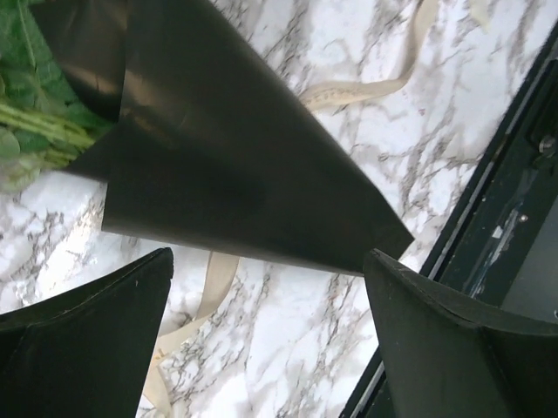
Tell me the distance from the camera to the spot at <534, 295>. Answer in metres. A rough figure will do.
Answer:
0.49 m
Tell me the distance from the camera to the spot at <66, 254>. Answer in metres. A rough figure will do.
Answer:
0.26 m
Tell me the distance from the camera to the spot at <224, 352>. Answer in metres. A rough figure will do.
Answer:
0.33 m
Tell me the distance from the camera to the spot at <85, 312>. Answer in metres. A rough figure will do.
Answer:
0.08 m
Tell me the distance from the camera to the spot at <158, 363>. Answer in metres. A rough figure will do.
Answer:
0.30 m
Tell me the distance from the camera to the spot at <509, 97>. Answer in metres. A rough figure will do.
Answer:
0.41 m
